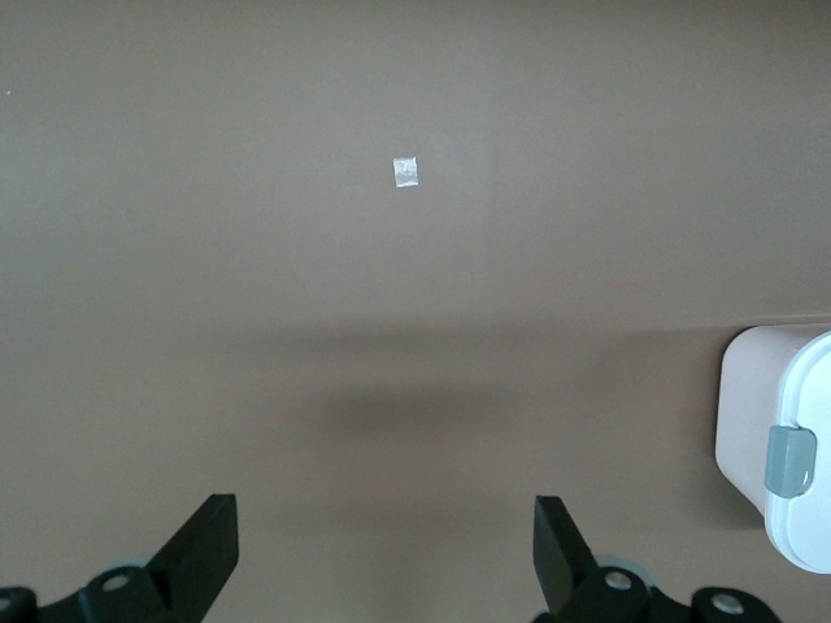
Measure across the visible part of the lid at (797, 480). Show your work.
True span ≈ 20.4 cm
Edges: (797, 352), (797, 565)
Span in pixels = 565 - 352 = 213 px
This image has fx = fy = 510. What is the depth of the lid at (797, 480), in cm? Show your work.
Depth = focal length · true span / span in pixels = 510 · 20.4 / 213 = 48.8 cm
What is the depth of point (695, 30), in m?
0.525
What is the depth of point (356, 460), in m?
0.602
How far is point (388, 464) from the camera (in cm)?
60.3
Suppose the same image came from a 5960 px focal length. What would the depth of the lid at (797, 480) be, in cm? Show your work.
Depth = focal length · true span / span in pixels = 5960 · 20.4 / 213 = 570.8 cm
